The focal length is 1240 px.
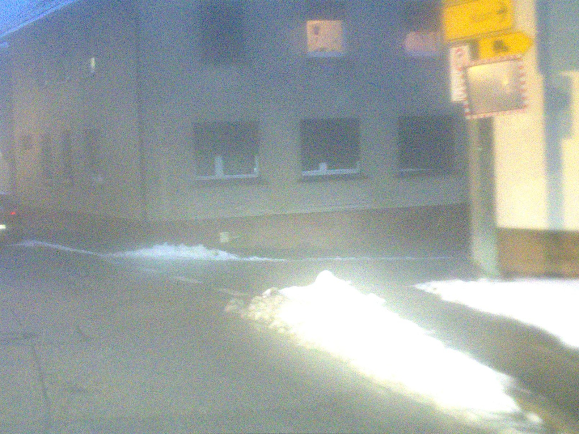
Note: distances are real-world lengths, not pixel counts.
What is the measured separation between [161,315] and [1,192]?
2064 centimetres

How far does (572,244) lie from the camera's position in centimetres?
1638

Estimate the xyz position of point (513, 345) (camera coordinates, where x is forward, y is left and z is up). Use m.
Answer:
(11.05, -1.99, -1.13)

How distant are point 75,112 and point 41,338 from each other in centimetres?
2400

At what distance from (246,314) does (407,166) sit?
58.4 feet

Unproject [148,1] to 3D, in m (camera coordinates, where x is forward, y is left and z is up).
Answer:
(29.76, 3.39, 5.15)

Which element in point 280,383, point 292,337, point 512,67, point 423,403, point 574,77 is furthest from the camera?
point 574,77

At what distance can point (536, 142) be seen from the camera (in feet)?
55.8

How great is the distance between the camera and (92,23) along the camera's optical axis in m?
34.6

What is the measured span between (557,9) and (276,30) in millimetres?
15265

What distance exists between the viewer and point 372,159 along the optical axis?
106 ft

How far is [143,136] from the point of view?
30947mm

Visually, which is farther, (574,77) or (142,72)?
(142,72)

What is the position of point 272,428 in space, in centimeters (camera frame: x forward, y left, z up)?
(801, 11, -136)

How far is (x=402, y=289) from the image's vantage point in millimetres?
17089

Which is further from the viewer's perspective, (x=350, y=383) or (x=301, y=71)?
(x=301, y=71)

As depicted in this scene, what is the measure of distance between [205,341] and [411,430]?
4.94 meters

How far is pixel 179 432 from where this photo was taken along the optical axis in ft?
26.2

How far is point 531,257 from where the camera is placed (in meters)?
17.2

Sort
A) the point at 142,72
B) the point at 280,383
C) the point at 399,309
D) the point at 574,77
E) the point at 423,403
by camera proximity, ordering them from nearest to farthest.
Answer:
the point at 423,403 → the point at 280,383 → the point at 399,309 → the point at 574,77 → the point at 142,72

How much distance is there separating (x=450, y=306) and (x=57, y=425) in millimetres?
7306

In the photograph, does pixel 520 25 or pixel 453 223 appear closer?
pixel 520 25

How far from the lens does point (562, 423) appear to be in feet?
25.8
